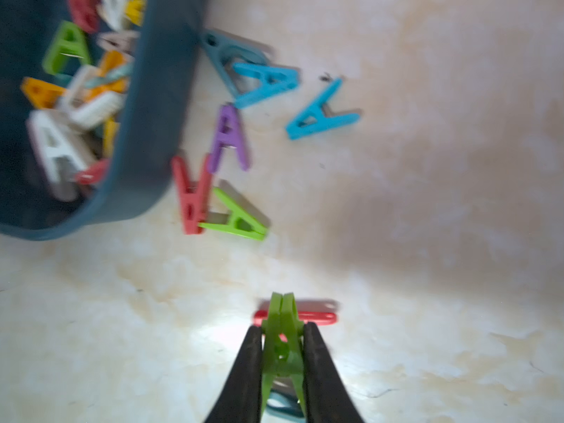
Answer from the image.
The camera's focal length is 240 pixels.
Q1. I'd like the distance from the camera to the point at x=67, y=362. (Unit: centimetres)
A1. Approx. 19.8 cm

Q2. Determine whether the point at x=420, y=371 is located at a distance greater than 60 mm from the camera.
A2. Yes

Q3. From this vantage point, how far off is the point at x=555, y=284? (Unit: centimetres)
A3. Approx. 14.0 cm

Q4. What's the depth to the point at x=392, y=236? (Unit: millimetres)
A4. Approx. 158 mm

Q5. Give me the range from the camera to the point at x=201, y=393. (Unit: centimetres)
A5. Approx. 17.7 cm

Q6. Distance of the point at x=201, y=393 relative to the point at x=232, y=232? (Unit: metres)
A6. Approx. 0.113 m

